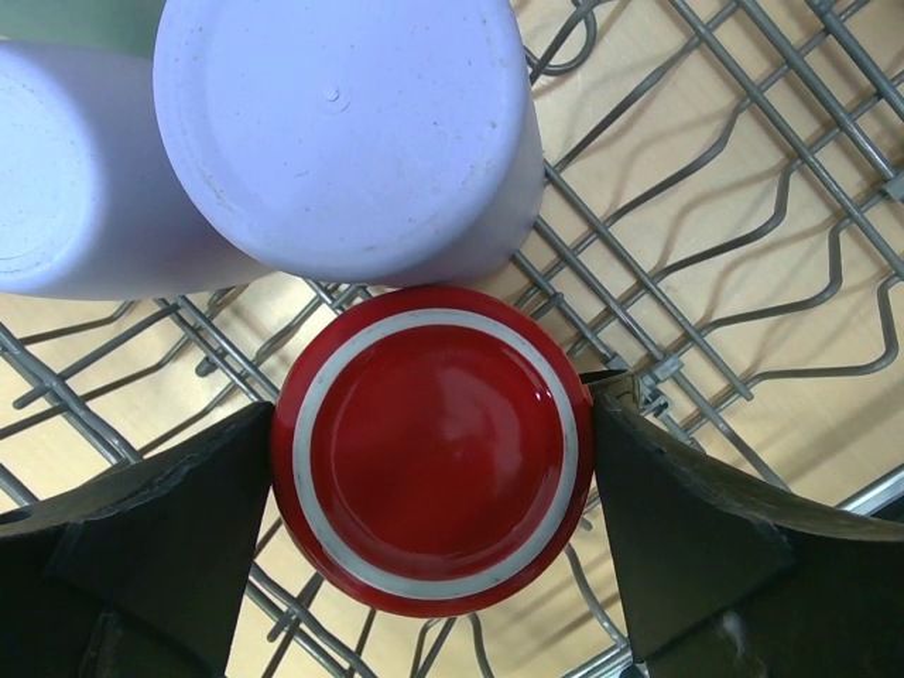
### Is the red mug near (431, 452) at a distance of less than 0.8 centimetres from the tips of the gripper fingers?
No.

